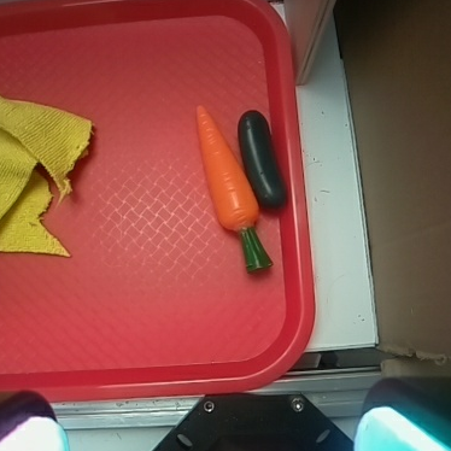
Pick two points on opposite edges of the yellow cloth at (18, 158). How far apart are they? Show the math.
True span ≈ 10.8 cm
Edge pixels: (1, 252), (29, 102)
Span in the image = √((29 - 1)² + (252 - 102)²) = 153 px
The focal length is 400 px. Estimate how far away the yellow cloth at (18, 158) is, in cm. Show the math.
Depth = focal length · true span / span in the image = 400 · 10.8 / 153 = 28.2 cm
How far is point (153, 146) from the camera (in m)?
0.295
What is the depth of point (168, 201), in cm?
29.1
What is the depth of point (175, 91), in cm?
29.9
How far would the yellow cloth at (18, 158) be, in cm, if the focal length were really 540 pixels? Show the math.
Depth = focal length · true span / span in the image = 540 · 10.8 / 153 = 38.1 cm
